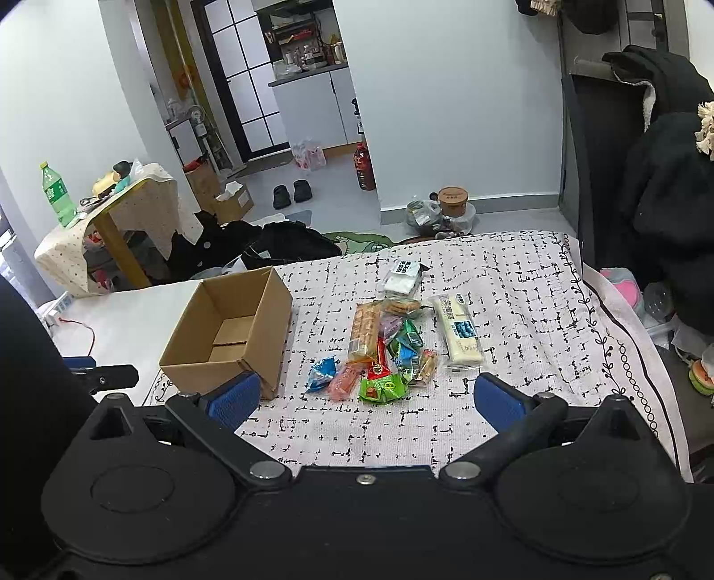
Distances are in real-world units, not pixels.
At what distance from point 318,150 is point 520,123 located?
1.624m

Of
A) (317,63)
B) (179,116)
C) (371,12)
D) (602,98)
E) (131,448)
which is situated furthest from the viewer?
(179,116)

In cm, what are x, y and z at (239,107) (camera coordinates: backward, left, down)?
(-279.1, 126.8, -187.8)

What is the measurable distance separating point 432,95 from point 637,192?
3.715 ft

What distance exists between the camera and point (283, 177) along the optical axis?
8.316ft

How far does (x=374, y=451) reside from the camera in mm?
361

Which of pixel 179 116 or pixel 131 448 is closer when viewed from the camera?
pixel 131 448

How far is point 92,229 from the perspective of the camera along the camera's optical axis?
97.3 centimetres

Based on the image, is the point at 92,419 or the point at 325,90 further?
the point at 325,90

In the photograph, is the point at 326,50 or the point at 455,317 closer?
the point at 455,317

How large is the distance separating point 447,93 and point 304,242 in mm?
898

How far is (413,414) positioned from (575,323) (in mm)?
257

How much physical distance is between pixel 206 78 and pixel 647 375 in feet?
12.179

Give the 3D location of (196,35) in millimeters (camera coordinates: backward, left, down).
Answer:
(-2189, 1662, -2538)

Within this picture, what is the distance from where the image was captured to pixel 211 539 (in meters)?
0.036

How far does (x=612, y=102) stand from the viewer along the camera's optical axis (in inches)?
14.25

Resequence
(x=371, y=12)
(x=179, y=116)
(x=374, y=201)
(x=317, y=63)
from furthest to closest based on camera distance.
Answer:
(x=179, y=116) → (x=317, y=63) → (x=374, y=201) → (x=371, y=12)

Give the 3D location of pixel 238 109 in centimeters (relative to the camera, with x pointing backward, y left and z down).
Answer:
(-281.3, 128.3, -186.0)

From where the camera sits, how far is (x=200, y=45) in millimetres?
2272

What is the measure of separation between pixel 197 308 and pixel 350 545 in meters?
0.584

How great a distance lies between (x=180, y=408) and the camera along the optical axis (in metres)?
0.075

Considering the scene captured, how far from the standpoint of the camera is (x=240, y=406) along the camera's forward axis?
0.107 meters

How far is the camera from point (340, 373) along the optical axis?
0.444 meters
